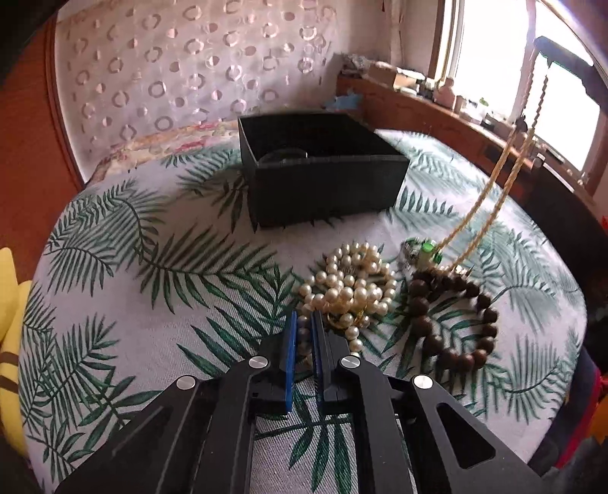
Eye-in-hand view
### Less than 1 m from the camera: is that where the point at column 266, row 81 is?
no

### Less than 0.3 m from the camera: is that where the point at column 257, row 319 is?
yes

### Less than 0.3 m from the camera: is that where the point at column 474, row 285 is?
yes

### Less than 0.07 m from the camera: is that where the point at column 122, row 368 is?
no

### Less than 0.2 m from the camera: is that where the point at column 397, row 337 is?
yes

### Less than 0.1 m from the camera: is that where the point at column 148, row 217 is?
no

